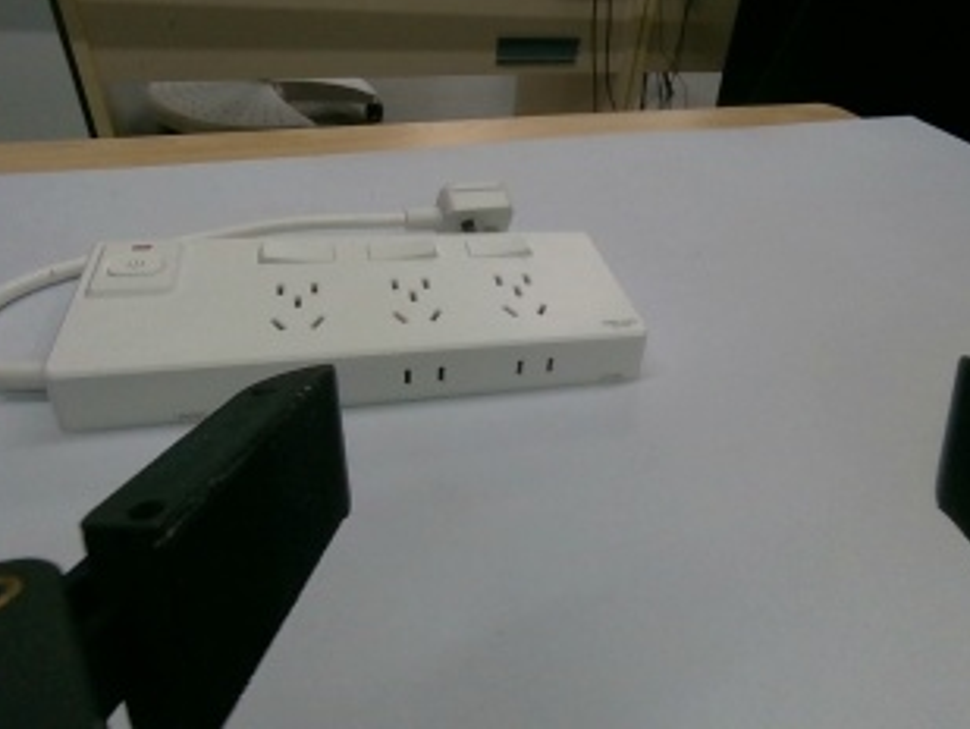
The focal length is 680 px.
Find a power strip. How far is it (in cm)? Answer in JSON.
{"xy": [441, 312], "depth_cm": 27.3}
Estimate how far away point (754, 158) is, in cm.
53.7
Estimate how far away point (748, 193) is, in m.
0.478
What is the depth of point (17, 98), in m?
1.156
